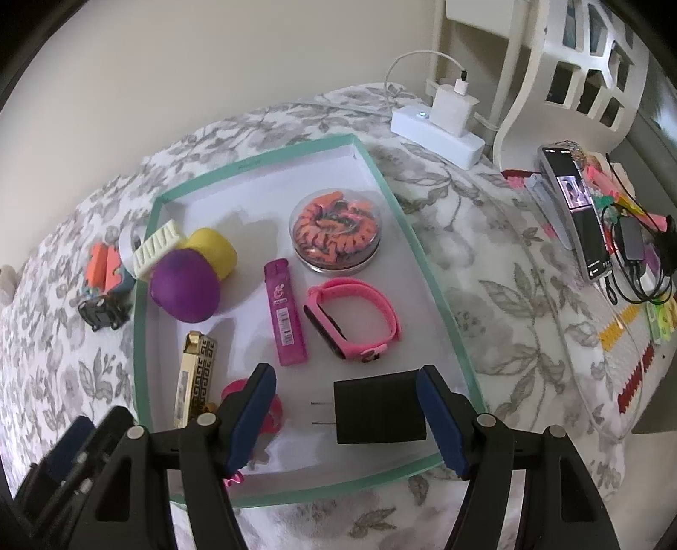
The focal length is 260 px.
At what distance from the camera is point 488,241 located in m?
0.215

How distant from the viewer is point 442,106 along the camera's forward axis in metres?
0.234

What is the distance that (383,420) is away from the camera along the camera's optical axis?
0.125 meters

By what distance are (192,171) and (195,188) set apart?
3.05 inches

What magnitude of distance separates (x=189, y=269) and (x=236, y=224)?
0.309 feet

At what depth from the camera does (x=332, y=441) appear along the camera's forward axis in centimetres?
14.5

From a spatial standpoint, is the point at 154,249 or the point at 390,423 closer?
the point at 390,423

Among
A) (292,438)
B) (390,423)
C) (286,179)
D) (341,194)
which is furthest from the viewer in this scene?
(286,179)

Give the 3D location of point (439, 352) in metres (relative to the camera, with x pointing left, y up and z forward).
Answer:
(-0.071, -0.053, 0.169)

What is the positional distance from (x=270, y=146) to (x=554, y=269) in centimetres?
35.5

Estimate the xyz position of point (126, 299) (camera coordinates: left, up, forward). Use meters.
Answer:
(0.226, -0.019, 0.211)

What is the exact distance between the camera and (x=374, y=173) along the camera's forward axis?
0.228 metres

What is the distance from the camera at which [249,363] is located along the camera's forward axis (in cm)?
17.3

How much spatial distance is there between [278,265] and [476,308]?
6.24 inches

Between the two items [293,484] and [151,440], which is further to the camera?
[293,484]

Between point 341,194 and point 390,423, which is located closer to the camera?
point 390,423

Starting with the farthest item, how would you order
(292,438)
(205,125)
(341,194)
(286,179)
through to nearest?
(205,125)
(286,179)
(341,194)
(292,438)

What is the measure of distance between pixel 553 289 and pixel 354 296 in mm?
191

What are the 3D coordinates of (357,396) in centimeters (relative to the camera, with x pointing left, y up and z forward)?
(-1.0, -6.7, 13.3)

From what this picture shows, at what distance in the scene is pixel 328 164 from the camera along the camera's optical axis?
0.883 feet

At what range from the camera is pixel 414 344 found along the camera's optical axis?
17.3 centimetres

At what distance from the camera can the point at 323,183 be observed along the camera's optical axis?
0.835ft

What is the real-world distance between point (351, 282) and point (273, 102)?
0.395m
